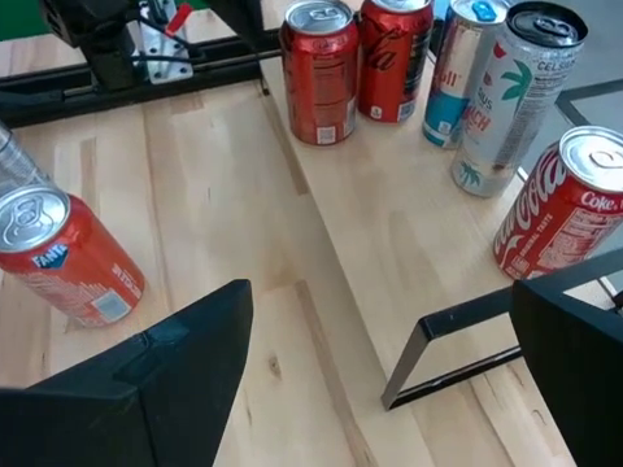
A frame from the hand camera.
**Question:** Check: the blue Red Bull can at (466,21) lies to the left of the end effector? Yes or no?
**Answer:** no

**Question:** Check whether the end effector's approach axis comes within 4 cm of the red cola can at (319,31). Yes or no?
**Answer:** no

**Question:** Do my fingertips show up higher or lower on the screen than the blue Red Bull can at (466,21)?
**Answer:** lower

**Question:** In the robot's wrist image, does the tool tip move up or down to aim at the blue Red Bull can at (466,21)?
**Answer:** up

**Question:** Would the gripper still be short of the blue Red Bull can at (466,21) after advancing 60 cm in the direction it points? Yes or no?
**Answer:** no

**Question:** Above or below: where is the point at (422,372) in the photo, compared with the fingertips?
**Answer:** below

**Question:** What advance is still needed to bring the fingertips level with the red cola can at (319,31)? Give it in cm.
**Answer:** about 26.1 cm

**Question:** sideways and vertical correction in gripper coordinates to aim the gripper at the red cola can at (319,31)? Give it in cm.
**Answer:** left 3.6 cm / up 8.4 cm

